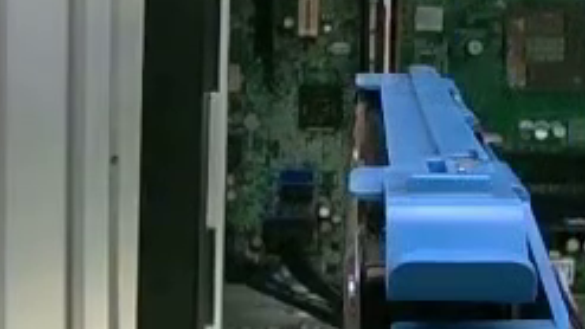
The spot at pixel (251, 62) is 0.019 meters above the tabletop.
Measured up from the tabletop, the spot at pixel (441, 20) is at 0.019 meters.
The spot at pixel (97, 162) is 0.000 meters above the tabletop.
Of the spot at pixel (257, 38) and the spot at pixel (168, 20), the spot at pixel (257, 38) is lower.
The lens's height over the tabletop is 0.479 meters.
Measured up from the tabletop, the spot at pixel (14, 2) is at 0.000 meters.
